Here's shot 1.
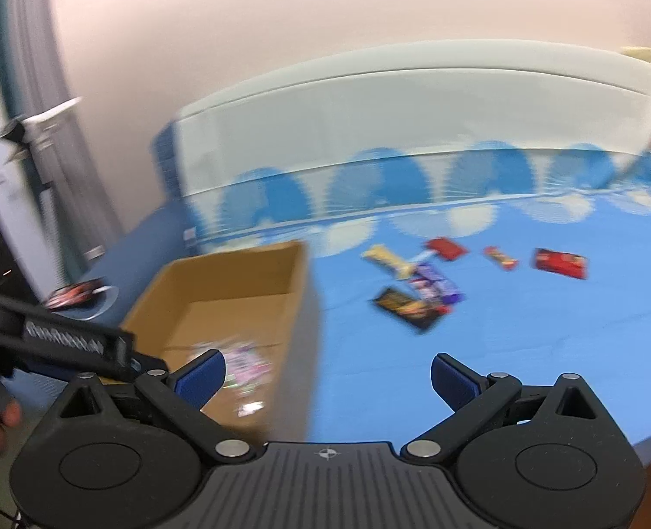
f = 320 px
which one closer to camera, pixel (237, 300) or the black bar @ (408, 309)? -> The black bar @ (408, 309) is closest.
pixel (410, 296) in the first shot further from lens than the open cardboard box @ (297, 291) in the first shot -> yes
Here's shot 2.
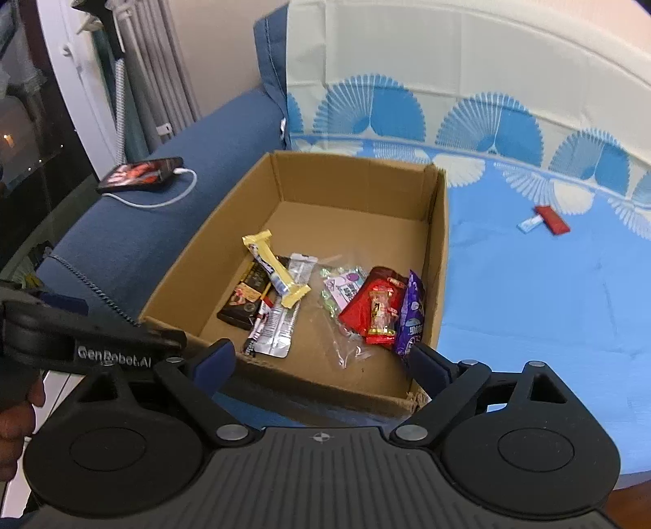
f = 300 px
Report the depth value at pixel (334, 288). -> Maybe 0.38 m.
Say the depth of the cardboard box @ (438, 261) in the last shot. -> The cardboard box @ (438, 261) in the last shot sits about 0.31 m away.
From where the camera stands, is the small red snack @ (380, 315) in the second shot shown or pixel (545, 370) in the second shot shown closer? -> Looks like pixel (545, 370) in the second shot shown.
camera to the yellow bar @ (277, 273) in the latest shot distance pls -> It's roughly 0.38 m from the lens.
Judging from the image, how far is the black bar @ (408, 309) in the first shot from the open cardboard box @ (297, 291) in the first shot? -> My estimate is 0.19 m.
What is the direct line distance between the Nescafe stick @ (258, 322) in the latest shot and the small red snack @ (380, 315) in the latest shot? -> That's roughly 0.14 m.
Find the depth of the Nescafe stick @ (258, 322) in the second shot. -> 0.36 m, roughly.
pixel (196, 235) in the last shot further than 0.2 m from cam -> yes
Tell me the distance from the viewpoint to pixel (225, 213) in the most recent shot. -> 0.39 m.
